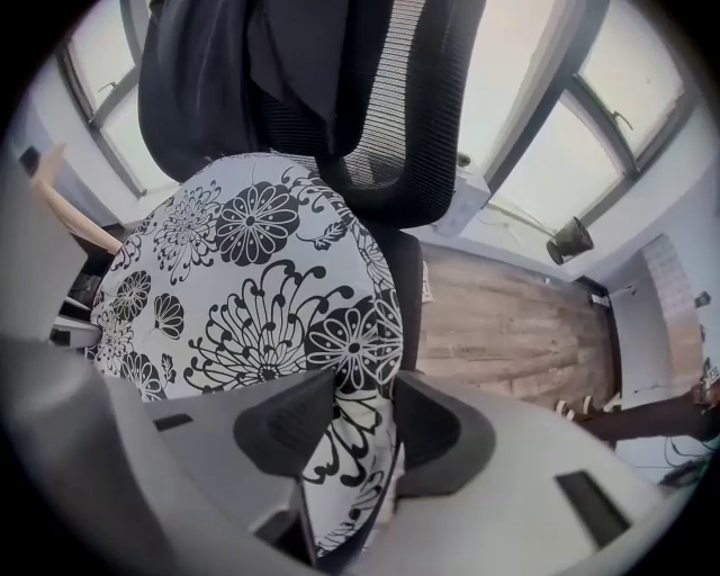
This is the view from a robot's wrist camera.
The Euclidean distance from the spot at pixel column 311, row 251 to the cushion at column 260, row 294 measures 4.8 centimeters.
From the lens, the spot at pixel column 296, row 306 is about 10.6 centimeters away.
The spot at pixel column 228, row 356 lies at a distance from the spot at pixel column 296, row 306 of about 6.6 centimeters.
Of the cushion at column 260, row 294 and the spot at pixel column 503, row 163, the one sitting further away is the spot at pixel column 503, row 163.
